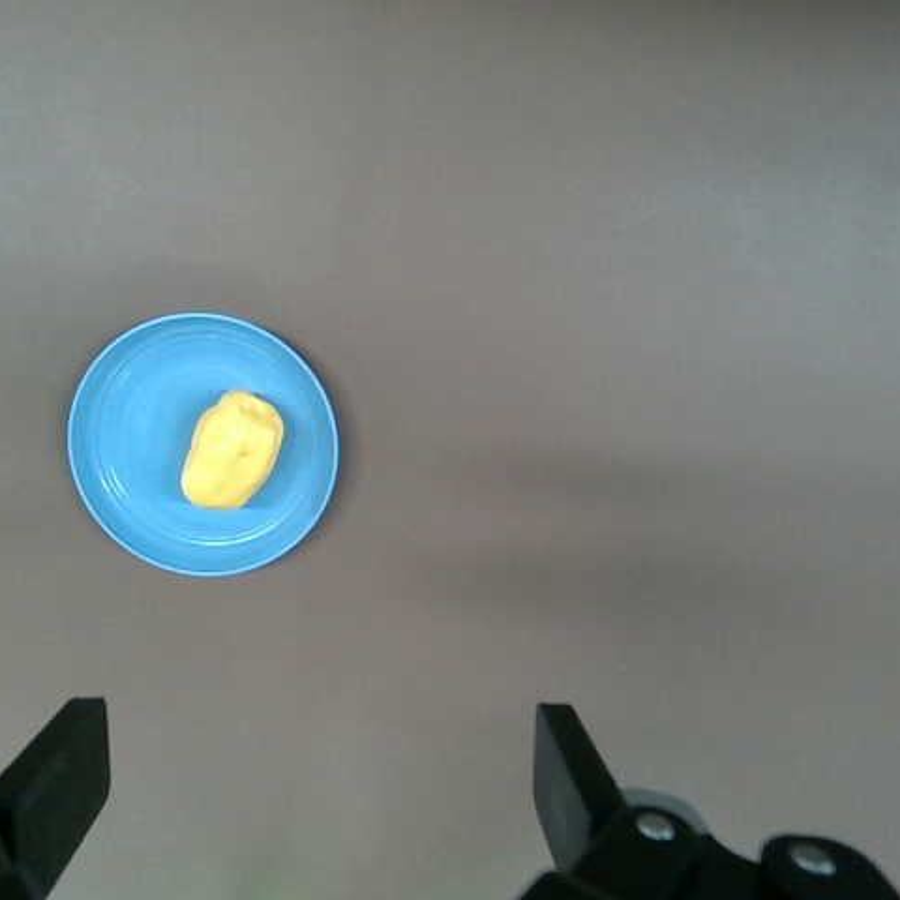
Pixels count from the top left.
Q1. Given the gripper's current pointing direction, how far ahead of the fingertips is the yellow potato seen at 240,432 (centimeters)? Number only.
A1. 34.5

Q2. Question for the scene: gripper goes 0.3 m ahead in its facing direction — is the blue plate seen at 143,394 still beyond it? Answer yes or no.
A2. Yes.

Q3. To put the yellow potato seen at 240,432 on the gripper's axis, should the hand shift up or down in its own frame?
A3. up

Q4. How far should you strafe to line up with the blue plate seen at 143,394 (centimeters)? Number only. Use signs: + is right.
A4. -15.9

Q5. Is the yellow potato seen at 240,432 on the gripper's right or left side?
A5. left

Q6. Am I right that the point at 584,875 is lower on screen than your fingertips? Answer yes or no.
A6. Yes.

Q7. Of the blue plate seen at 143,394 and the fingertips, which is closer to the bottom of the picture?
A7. The fingertips.

